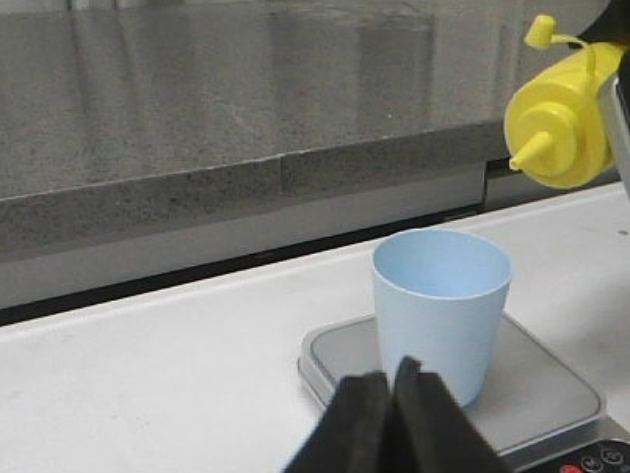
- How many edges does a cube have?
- 12 edges
- Say whether the cup at <442, 306> is located less than 200 mm from the camera that shot this. (yes/no)
- no
- Which one is more in the foreground, the spot at <32, 122> or the spot at <85, 212>?
- the spot at <85, 212>
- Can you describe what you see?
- A light blue cup stands on a flat grey device on a white table, with a yellow squeeze bottle held tilted at the upper right and a grey stone counter behind.
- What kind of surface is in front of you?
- It is a smooth white tabletop next to a counter.
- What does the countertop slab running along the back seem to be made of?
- It looks like speckled grey stone, such as granite.
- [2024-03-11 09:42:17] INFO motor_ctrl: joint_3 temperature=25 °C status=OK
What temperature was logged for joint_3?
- 25 °C
